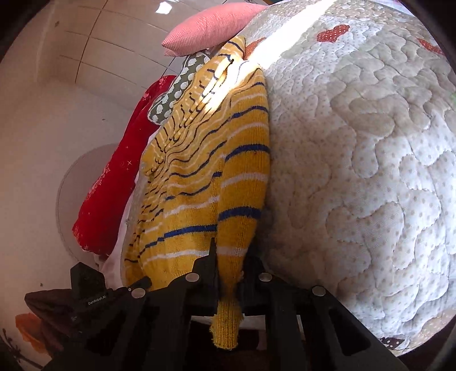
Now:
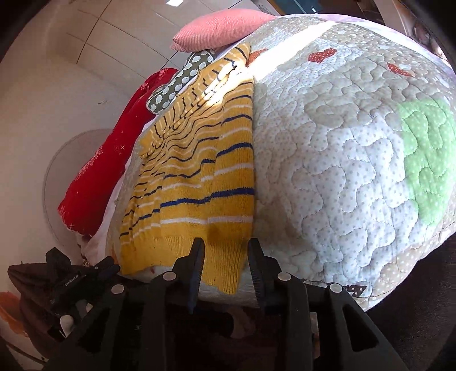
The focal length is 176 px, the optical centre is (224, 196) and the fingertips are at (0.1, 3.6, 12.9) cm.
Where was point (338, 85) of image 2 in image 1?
[368, 68]
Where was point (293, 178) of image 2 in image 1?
[328, 223]
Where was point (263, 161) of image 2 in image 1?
[282, 193]
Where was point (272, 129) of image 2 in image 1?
[288, 140]
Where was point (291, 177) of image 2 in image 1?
[325, 221]
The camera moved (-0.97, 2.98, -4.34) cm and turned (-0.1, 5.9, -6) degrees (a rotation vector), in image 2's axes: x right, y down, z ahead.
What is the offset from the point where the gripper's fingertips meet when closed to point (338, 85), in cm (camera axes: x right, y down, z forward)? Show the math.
In image 1: (368, 68)
Lens distortion: too large to triangulate
Depth by eye ≈ 11.5 cm
Right of the camera ≈ 10.9 cm
Down from the camera ≈ -10.6 cm
From the fingertips = (right, down, depth) - fingertips = (10.9, -10.6, 11.5) - (0.1, 3.6, 12.9) = (10.8, -14.2, -1.4) cm
If I closed now, would that point be between the fingertips? no
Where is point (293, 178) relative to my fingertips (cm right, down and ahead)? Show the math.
In image 1: (328, 223)
Lens distortion: too large to triangulate
Depth by eye ≈ 11.9 cm
Right of the camera ≈ 4.9 cm
Down from the camera ≈ -1.3 cm
From the fingertips = (right, down, depth) - fingertips = (4.9, -1.3, 11.9) - (0.1, 3.6, 12.9) = (4.8, -4.9, -1.0) cm
If I closed now, would that point be between the fingertips? no
